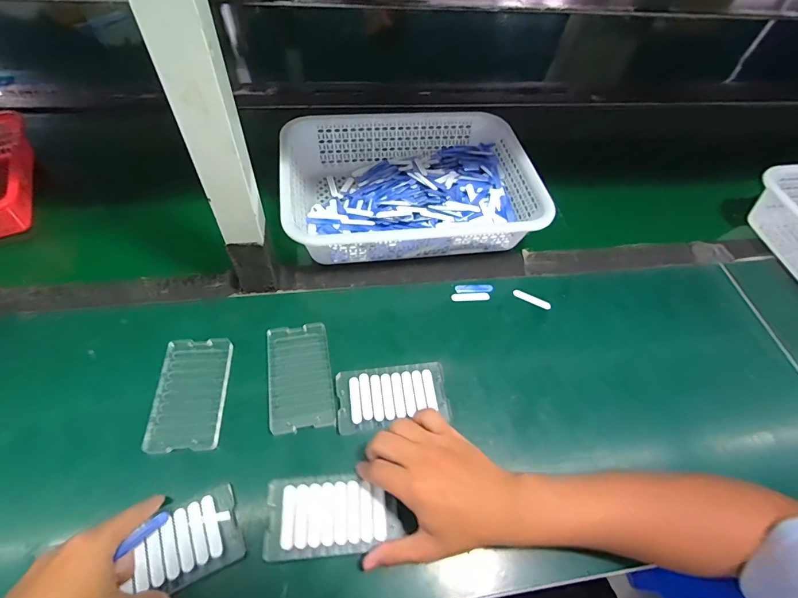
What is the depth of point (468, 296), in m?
0.530
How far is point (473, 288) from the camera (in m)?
0.540
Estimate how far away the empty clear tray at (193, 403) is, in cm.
42.8
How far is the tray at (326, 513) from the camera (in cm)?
37.2
